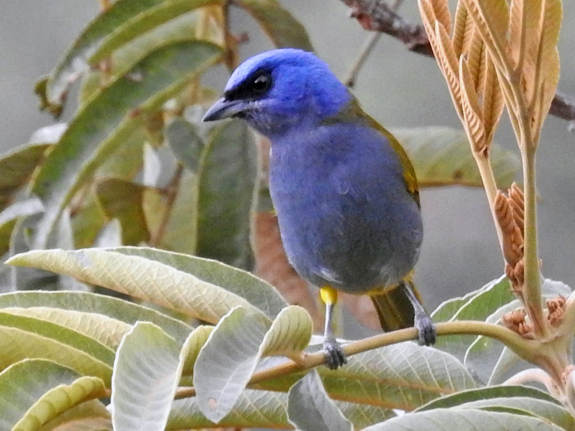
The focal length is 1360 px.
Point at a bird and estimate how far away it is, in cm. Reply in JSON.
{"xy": [333, 188], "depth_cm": 51.0}
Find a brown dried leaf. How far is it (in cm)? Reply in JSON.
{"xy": [281, 266], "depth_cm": 58.0}
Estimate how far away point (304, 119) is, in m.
0.543
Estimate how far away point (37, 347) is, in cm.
35.9
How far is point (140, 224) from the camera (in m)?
0.562
